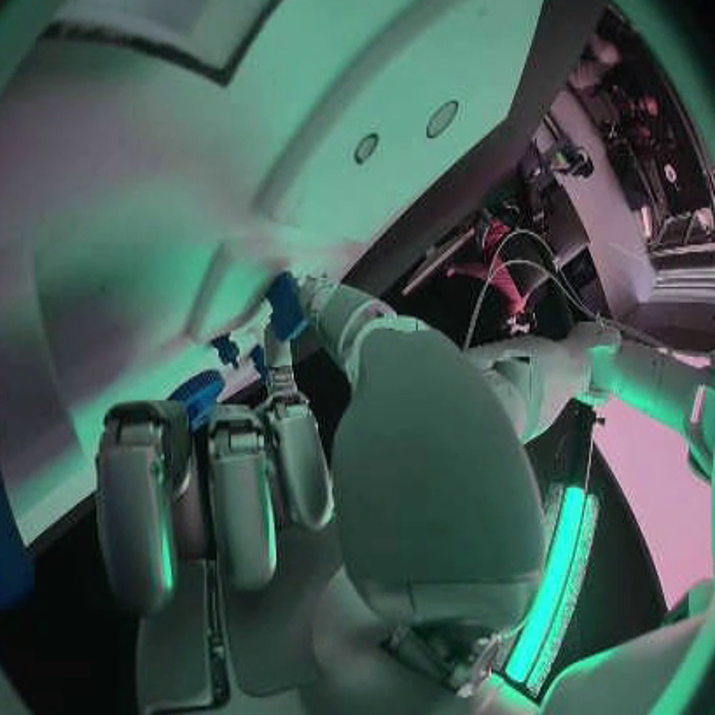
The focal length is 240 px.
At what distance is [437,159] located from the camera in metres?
0.140

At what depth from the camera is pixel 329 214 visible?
0.109 m

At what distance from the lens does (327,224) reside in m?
0.118

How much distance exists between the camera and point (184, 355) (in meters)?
0.113

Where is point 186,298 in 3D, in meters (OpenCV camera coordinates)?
(-0.071, -0.021, 0.081)

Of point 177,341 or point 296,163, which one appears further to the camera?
point 177,341

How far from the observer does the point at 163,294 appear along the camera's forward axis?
6.8 cm

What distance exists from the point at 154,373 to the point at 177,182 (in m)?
0.091

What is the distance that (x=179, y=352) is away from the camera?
10.5 centimetres

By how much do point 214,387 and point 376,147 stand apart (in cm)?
16.6

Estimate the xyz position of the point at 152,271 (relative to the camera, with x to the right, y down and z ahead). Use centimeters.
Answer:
(-6.6, -2.4, 5.7)

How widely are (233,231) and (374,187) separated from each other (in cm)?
7.8

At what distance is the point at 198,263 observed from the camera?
7.4 cm

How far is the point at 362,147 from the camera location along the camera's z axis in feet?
0.266

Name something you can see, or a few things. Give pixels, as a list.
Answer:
- board (133, 173)

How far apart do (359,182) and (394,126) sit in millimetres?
28

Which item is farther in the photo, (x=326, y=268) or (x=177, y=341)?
(x=326, y=268)

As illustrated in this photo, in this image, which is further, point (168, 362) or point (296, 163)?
point (168, 362)
